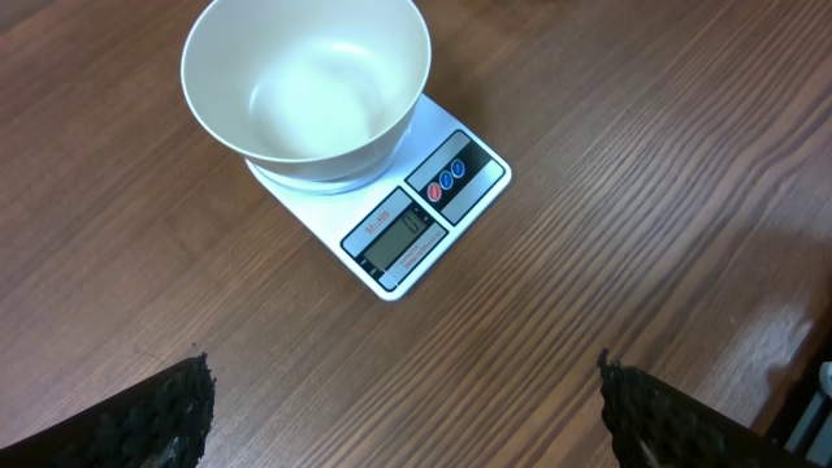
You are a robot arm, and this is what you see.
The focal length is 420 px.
Query: Which of the white scale at (x=416, y=221) and the empty white bowl at (x=306, y=83) sits nearer to my fingertips?
Result: the white scale
